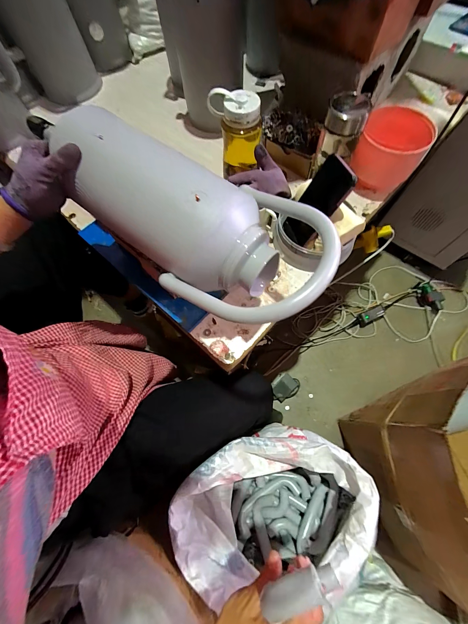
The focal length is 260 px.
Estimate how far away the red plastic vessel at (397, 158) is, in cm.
55.7
